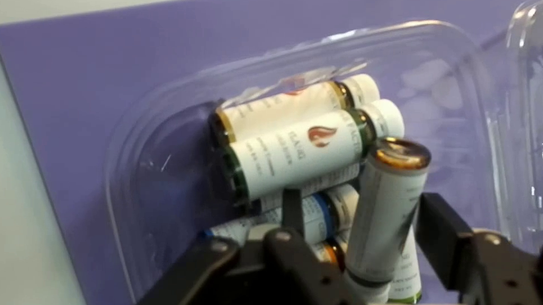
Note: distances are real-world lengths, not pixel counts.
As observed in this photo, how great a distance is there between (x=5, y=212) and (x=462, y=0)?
9.57 inches

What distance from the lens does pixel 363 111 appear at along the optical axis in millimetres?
172

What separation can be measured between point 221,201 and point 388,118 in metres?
0.084

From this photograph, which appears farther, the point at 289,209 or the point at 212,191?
the point at 212,191

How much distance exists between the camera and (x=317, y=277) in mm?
96

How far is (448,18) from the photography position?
8.84 inches

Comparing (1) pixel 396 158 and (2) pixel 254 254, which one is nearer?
(2) pixel 254 254

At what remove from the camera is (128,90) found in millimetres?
176

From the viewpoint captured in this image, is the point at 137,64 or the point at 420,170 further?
the point at 137,64

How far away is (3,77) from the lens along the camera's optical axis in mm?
162

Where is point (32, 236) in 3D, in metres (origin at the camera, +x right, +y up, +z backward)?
(-0.097, -0.035, -0.172)

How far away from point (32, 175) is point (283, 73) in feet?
0.376

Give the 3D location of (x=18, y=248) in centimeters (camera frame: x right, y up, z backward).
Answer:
(-10.2, -3.9, -17.0)

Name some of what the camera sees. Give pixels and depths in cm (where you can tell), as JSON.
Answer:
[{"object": "green-ended bottle", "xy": [297, 153], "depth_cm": 16.0}, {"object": "clear plastic box", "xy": [420, 26]}, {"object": "tilted bottle", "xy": [388, 212], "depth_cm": 15.9}]

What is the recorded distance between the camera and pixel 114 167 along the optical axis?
178mm

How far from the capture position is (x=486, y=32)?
9.22 inches

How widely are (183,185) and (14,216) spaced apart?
2.64 inches

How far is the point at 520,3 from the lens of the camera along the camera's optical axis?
0.241m
